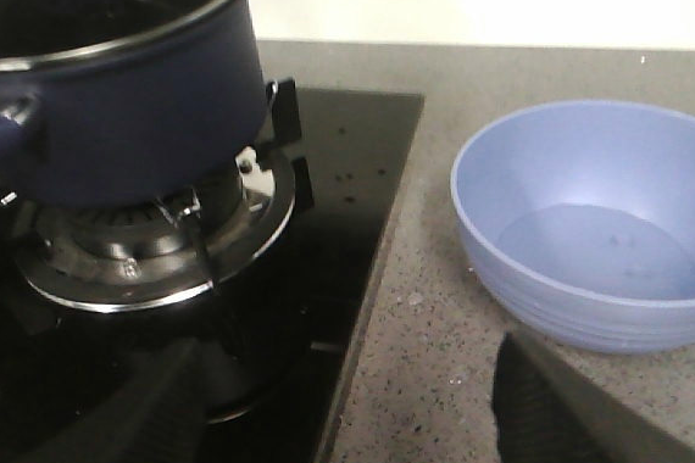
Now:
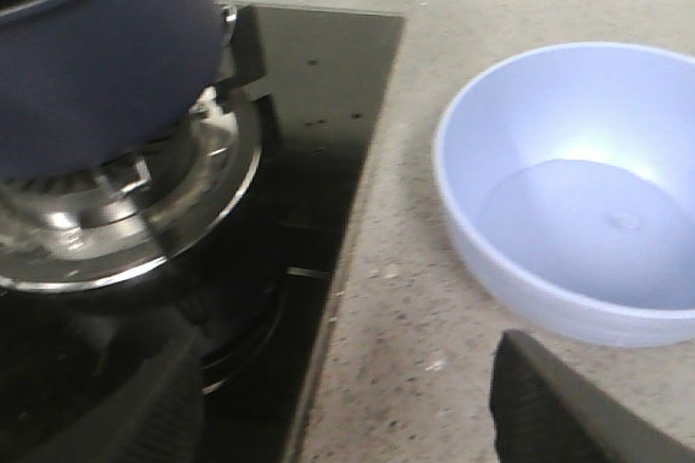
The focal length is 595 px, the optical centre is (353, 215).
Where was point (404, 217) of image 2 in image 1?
[425, 254]
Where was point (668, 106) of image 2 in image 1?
[658, 152]
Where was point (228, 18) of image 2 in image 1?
[273, 88]
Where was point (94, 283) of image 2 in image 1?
[146, 304]
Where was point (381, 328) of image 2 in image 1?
[405, 346]
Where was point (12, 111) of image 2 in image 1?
[100, 138]
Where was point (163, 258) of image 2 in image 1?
[209, 284]
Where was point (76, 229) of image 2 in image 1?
[132, 260]
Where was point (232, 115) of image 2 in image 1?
[269, 172]
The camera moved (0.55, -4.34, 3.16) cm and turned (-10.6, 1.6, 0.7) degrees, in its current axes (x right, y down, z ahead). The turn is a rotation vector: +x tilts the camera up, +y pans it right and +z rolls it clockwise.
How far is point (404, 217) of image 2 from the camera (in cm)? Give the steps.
Match in image 1: (425, 254)
Lens distortion: small
Without the rotation = (425, 254) rotated by (10.6, -1.6, -0.7) degrees = (408, 143)
Disparity in y = 143 - 217 = -74 px
Pixels from centre = 143 - 215 = -72 px
Depth = (focal length * move down - pixels from centre * move ahead) / disparity = (595 * (-4.34) - (-72) * 3.16) / (-74) = (-2582.3 - (-227.52)) / (-74) = -2354.78 / (-74) = 31.8 cm
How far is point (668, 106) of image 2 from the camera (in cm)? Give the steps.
Match in image 1: (658, 152)
Lens distortion: small
Without the rotation = (658, 152) rotated by (10.6, -1.6, -0.7) degrees = (647, 35)
Disparity in y = 35 - 106 = -71 px
Pixels from centre = 35 - 215 = -180 px
Depth = (focal length * move down - pixels from centre * move ahead) / disparity = (595 * (-4.34) - (-180) * 3.16) / (-71) = (-2582.3 - (-568.8)) / (-71) = -2013.5 / (-71) = 28.4 cm
